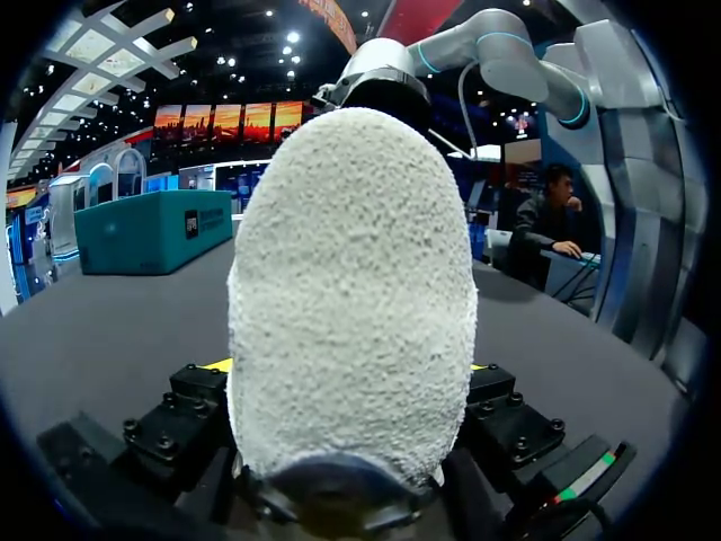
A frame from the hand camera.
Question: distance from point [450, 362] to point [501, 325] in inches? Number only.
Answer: 8.5

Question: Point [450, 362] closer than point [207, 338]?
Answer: Yes

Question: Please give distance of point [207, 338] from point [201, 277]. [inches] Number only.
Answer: 7.1

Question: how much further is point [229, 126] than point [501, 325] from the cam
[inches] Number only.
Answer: 152.8

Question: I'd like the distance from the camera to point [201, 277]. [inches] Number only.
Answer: 12.3

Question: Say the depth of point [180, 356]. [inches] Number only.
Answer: 5.6

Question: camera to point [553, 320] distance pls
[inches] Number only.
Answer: 8.3

